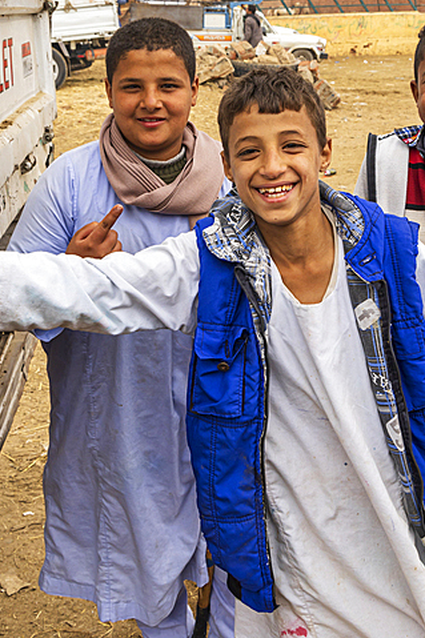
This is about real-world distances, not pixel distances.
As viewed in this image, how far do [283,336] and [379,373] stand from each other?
0.65ft

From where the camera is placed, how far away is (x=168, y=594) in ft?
7.79

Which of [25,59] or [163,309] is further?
[25,59]

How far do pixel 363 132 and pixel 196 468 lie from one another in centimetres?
1041

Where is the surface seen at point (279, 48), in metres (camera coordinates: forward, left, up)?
(16.26, -1.30, 5.29)

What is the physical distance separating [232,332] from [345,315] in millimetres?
221

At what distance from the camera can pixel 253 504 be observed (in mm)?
1688

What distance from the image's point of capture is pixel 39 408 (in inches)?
177

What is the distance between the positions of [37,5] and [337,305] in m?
3.51

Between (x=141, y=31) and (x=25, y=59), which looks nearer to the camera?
(x=141, y=31)

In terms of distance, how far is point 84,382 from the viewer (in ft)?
7.21

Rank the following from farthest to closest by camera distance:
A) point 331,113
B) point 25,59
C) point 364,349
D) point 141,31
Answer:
1. point 331,113
2. point 25,59
3. point 141,31
4. point 364,349

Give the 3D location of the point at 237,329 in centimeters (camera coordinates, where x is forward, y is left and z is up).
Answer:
(160, -5, -2)

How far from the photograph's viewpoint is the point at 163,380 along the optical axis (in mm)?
2190

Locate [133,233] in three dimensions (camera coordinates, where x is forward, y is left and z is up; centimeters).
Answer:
(212, 19, 21)

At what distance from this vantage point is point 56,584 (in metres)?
2.42

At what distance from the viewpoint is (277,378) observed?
5.54ft

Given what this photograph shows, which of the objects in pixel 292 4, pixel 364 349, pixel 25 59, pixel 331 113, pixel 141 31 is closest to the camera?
pixel 364 349

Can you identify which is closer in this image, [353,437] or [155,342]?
[353,437]

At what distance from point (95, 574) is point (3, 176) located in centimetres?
128

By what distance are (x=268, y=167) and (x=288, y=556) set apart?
775 mm

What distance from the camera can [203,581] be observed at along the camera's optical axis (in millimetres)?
2452

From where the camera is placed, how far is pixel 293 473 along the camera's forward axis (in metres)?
1.71
